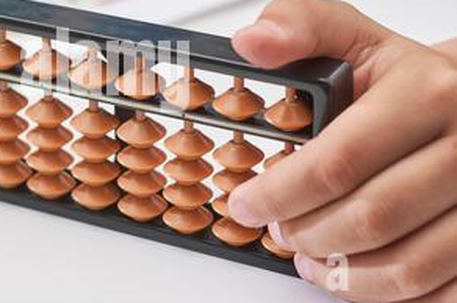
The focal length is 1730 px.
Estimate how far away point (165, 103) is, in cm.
58.8
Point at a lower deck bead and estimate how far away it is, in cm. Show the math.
Position in the image: (235, 233)
Edges: (213, 227), (259, 238)
Apparent size = √((259 − 213)² + (238 − 227)²) = 47 px
True size ≈ 1.6 cm
Depth = focal length × true size / apparent size = 1730 × 1.6 / 47 = 58.9 cm
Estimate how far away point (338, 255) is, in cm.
55.8
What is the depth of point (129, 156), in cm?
60.6
